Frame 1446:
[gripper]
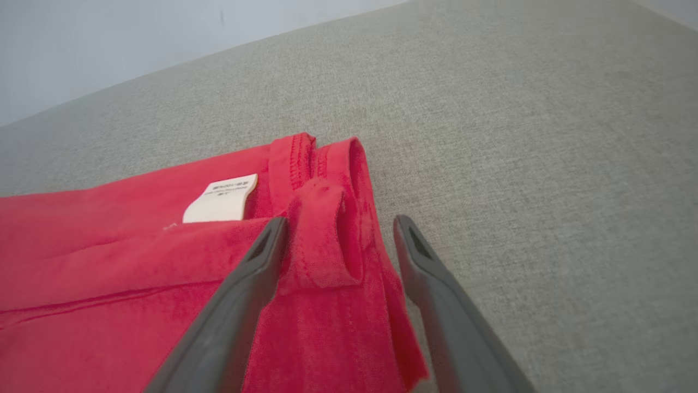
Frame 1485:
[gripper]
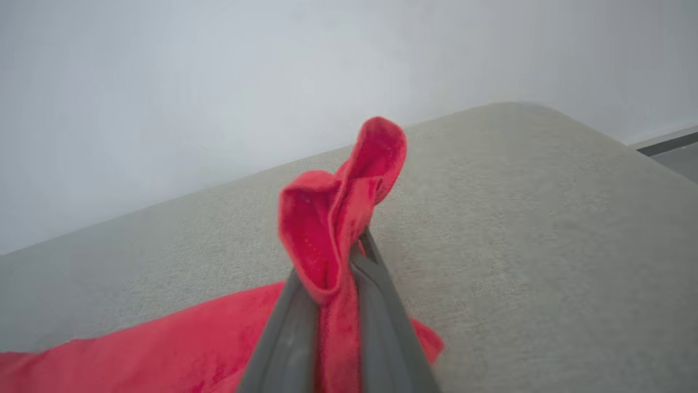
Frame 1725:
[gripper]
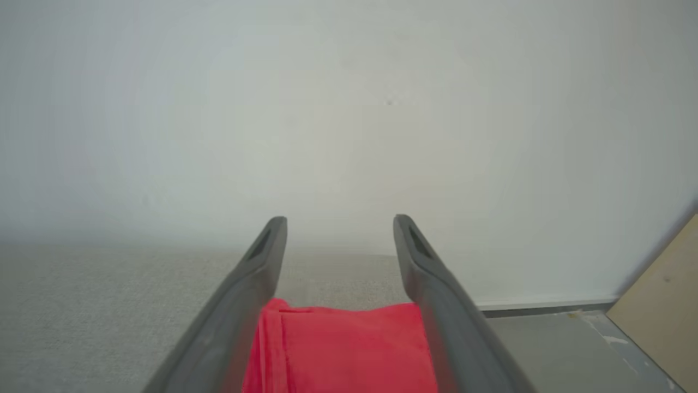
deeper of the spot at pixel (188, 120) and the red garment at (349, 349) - the spot at pixel (188, 120)
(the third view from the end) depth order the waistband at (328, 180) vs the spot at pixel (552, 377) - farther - the waistband at (328, 180)
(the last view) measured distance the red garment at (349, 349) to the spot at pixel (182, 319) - 17 centimeters
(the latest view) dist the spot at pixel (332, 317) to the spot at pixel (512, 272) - 57 centimeters
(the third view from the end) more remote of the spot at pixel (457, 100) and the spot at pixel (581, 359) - the spot at pixel (457, 100)
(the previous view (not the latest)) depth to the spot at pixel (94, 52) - 39 centimeters
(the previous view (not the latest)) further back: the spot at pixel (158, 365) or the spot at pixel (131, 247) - the spot at pixel (131, 247)
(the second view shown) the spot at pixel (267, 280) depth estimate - 22 centimeters
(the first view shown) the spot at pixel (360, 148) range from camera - 14 centimeters
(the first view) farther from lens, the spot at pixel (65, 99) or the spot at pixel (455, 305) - the spot at pixel (65, 99)
